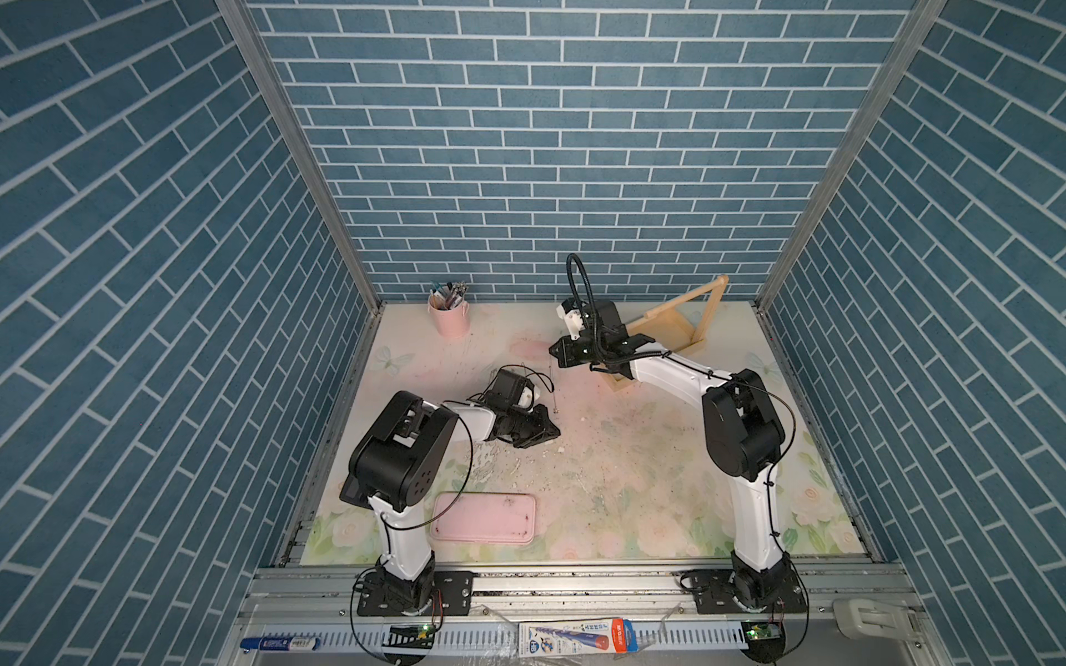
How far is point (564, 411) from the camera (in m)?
1.01
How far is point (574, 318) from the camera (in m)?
0.89
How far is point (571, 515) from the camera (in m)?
0.85
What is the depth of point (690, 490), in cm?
88.6
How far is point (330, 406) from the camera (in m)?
1.05
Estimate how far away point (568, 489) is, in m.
0.88
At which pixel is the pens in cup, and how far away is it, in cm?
(451, 294), 102.0 cm
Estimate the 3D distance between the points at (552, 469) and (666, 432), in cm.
28.9
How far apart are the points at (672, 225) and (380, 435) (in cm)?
85.8
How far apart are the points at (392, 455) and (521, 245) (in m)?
0.73
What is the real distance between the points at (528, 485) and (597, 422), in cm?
22.1
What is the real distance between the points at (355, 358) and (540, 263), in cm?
59.4
